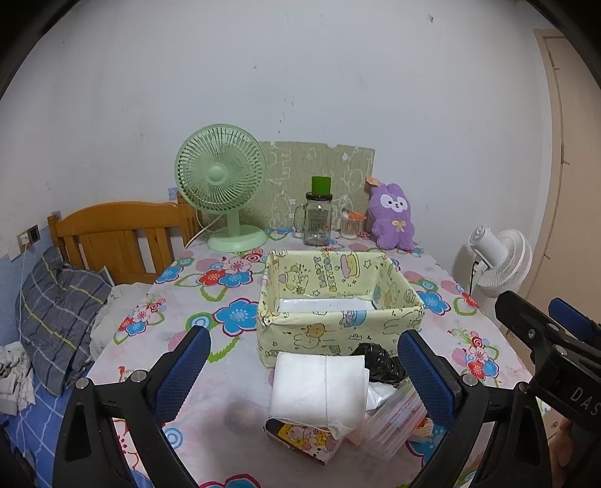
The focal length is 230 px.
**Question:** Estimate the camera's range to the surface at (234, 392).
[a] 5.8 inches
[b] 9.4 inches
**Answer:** b

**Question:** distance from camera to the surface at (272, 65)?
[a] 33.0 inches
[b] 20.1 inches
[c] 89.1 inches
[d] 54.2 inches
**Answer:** b

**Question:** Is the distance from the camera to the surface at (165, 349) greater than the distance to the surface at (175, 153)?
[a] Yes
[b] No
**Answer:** b

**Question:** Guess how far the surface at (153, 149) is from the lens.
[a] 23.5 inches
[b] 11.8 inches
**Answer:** a

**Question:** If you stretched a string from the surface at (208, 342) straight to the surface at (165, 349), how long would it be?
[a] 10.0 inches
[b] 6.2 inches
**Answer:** a

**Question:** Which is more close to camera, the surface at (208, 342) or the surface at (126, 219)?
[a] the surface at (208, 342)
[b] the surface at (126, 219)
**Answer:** a

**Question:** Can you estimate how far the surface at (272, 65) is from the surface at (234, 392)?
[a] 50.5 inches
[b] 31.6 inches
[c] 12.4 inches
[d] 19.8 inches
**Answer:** b

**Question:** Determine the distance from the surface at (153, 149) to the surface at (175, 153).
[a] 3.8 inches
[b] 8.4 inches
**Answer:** a

